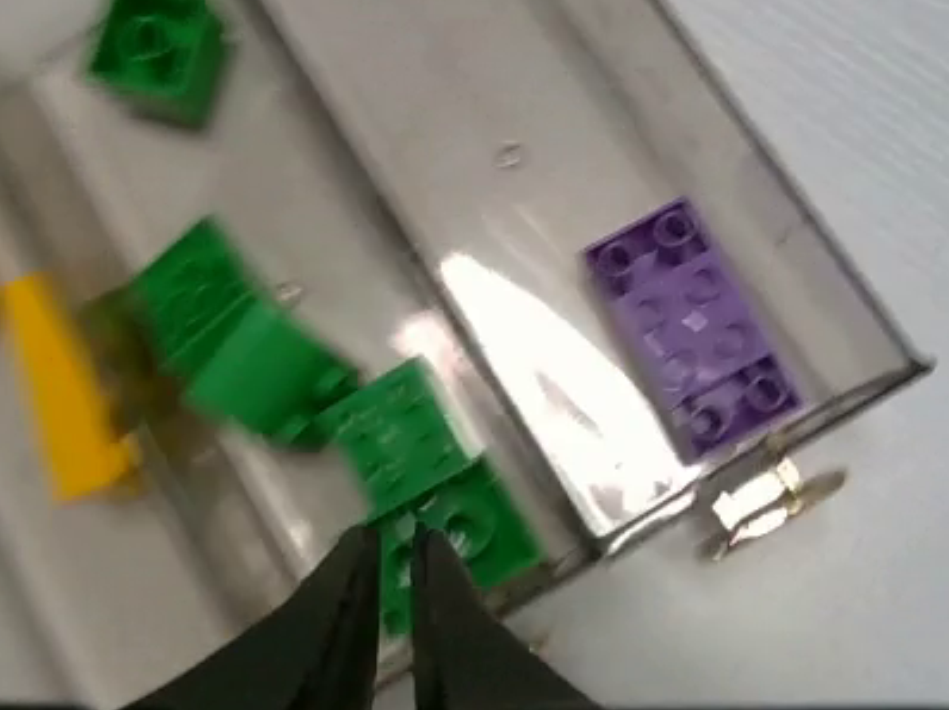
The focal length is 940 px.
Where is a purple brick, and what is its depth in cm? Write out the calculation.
Location: (711, 420)
Endpoints: (679, 438), (788, 380)
Span in the image = √((788 - 679)² + (438 - 380)²) = 123 px
Actual span ≈ 3.1 cm
Depth = focal length · actual span / span in the image = 940 · 3.1 / 123 = 23.7 cm
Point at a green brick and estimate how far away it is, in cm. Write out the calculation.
Location: (160, 51)
Endpoints: (99, 33), (220, 67)
Span in the image = √((220 - 99)² + (67 - 33)²) = 126 px
Actual span ≈ 3.6 cm
Depth = focal length · actual span / span in the image = 940 · 3.6 / 126 = 26.9 cm
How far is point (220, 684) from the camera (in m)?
0.087
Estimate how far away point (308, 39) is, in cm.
28.7
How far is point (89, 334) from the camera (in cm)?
26.0
